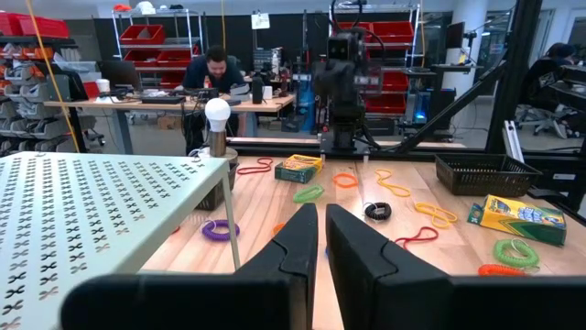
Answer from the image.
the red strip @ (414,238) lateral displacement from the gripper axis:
right: 16.0 cm
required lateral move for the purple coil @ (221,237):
left
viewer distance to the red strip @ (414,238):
42.4 cm
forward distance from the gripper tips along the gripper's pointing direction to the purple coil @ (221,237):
26.9 cm
